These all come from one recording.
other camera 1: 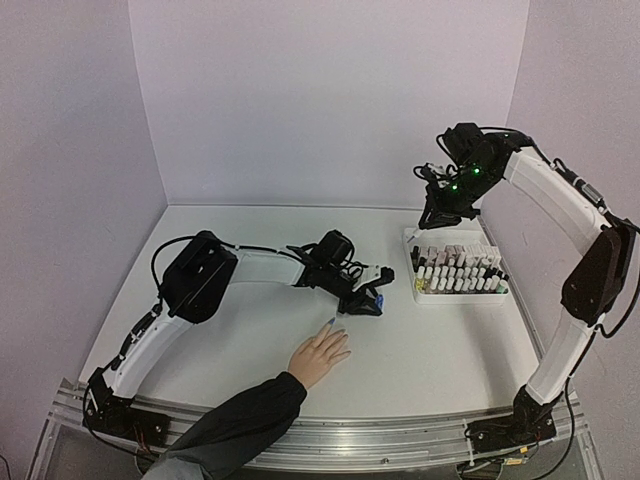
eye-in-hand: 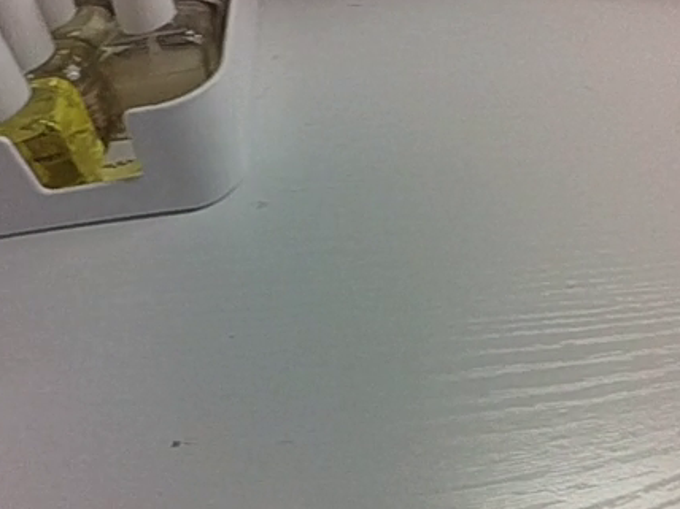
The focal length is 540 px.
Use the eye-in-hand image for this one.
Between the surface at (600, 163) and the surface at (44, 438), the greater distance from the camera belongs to the surface at (600, 163).
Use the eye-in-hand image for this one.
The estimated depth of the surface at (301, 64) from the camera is eighteen centimetres.
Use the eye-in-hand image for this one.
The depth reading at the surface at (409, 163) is fifteen centimetres.
